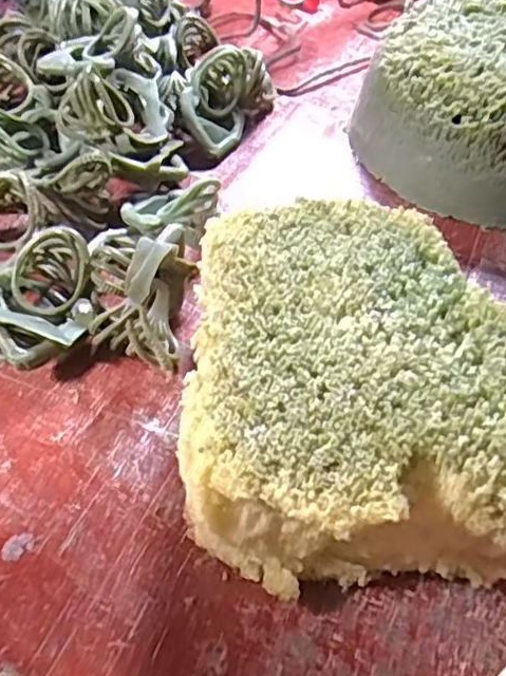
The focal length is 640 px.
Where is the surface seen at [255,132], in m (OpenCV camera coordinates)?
(0.001, -0.091, 0.280)

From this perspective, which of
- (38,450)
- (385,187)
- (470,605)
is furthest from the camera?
(385,187)

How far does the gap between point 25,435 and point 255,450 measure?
0.272ft

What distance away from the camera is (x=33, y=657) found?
15.5 centimetres

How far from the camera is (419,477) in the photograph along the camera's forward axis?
14.8cm

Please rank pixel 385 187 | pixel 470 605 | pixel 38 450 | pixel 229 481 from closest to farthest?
pixel 229 481, pixel 470 605, pixel 38 450, pixel 385 187

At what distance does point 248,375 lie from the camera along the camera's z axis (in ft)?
0.505

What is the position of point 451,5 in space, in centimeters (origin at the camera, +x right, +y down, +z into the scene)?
(8.5, -14.2, 26.8)

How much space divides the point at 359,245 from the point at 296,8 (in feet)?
0.741

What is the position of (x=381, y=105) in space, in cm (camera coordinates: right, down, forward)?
(5.1, -9.2, 24.7)

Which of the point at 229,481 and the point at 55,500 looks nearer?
the point at 229,481

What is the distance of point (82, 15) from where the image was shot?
0.274 meters

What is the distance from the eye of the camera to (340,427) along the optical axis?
0.146m

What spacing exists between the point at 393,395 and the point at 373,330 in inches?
0.78

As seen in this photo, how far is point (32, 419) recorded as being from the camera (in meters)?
0.193

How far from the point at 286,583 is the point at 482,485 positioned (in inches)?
2.05

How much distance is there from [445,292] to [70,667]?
13.2cm

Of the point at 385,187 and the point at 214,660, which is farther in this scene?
the point at 385,187

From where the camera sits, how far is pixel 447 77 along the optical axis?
0.230 metres

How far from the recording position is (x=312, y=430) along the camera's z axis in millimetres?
145

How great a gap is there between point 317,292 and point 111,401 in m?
0.074

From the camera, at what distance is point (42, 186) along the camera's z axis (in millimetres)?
231

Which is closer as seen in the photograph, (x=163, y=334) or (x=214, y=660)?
(x=214, y=660)
